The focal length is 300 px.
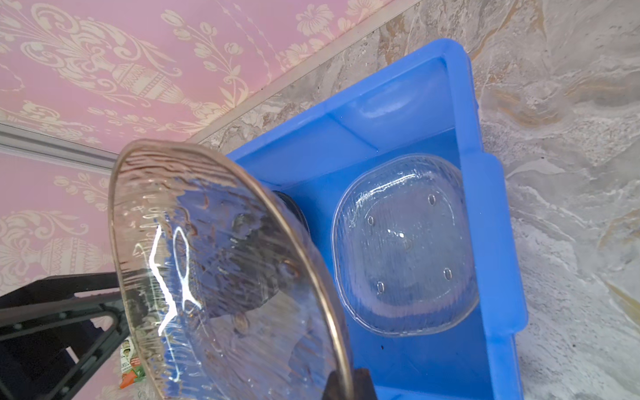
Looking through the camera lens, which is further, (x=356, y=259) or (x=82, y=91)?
(x=82, y=91)

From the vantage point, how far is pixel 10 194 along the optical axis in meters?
0.620

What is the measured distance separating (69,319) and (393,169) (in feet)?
0.794

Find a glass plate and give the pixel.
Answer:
(217,289)

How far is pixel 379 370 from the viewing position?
0.889 feet

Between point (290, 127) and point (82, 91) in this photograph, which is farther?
point (82, 91)

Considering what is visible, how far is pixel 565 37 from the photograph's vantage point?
8.76 inches

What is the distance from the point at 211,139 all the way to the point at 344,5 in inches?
12.65

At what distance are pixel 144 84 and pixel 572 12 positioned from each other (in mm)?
551

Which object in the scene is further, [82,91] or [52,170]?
[52,170]

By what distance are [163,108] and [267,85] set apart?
205mm

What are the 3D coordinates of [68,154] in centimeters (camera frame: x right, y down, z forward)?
(-52.5, -8.6, 68.0)

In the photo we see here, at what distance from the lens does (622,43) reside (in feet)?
0.651

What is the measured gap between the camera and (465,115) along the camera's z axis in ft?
0.552

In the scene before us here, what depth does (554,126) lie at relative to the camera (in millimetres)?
217

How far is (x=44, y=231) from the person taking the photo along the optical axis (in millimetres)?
641

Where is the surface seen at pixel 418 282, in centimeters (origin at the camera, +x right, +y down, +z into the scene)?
(8.9, 7.0, 25.5)

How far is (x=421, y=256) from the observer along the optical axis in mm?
260
